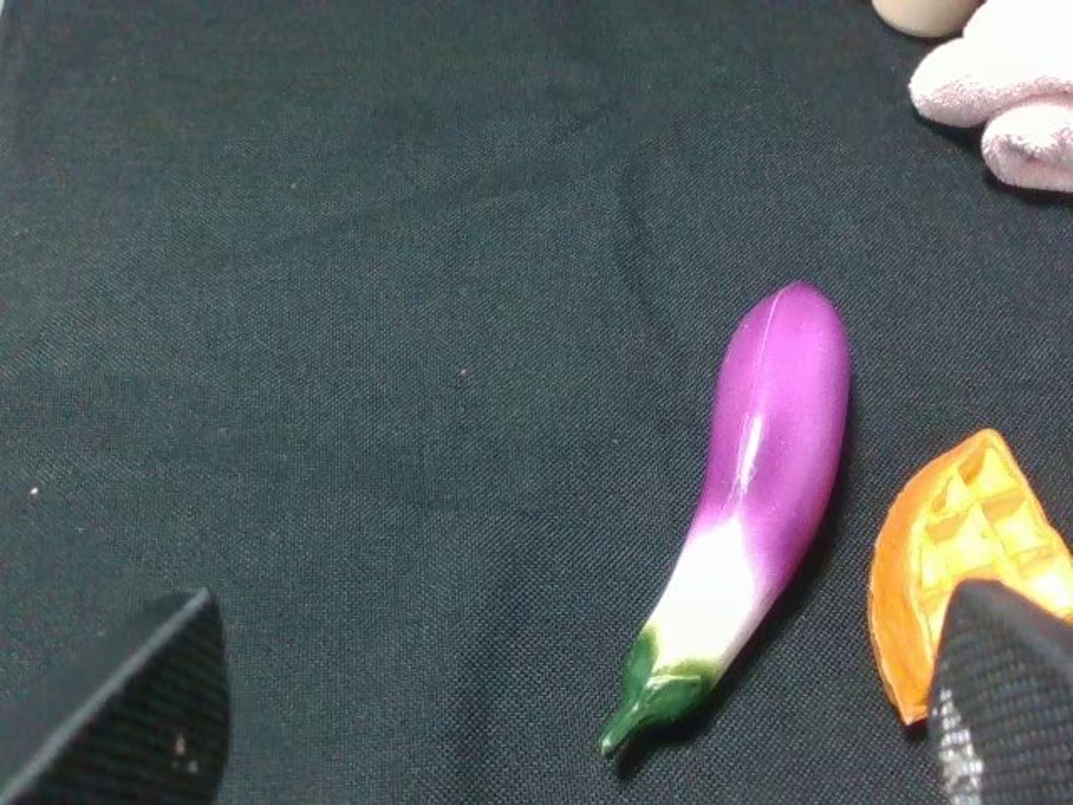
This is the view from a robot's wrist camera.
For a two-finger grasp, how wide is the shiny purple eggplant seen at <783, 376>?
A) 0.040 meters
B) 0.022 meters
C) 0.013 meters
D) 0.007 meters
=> A
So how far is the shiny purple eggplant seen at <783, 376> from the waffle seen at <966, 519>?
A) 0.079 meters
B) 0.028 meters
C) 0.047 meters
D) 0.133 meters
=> A
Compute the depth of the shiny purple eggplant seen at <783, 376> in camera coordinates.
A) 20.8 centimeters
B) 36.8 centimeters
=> B
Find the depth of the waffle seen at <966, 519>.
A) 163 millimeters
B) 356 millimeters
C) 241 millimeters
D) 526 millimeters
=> B
